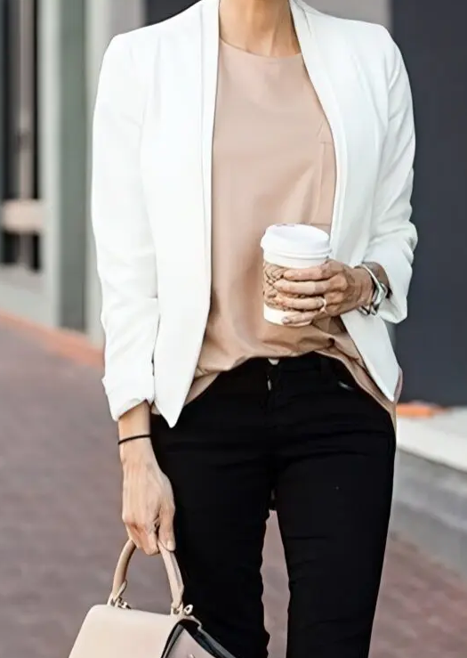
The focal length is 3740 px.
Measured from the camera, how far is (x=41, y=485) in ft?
59.0

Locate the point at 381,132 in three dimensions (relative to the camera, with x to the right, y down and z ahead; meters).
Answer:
(0.25, -0.33, 6.33)

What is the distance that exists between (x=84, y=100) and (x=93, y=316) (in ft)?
10.8

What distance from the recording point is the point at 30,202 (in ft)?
114

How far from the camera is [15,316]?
34.8 m

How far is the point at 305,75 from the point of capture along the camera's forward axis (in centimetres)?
634

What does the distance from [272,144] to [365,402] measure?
0.47 metres

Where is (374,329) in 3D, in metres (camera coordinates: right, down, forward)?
(0.24, 0.00, 6.29)

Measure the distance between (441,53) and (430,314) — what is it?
108 cm

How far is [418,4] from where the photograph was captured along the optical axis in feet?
49.2

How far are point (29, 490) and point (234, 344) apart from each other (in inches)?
459

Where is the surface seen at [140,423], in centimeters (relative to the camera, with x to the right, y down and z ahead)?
(-15, 16, 626)

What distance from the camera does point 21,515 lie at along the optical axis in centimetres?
1662

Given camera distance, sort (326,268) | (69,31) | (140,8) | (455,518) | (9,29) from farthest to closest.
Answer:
1. (9,29)
2. (69,31)
3. (140,8)
4. (455,518)
5. (326,268)

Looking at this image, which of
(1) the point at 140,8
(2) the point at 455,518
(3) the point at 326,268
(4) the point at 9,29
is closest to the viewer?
(3) the point at 326,268

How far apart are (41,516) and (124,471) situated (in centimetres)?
1023

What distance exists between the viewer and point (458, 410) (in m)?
15.4

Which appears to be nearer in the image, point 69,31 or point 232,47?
point 232,47

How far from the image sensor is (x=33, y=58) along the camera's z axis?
3476 cm

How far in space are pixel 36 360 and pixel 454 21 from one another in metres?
14.0

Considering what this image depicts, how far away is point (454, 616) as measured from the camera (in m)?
12.7

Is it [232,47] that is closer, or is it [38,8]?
[232,47]
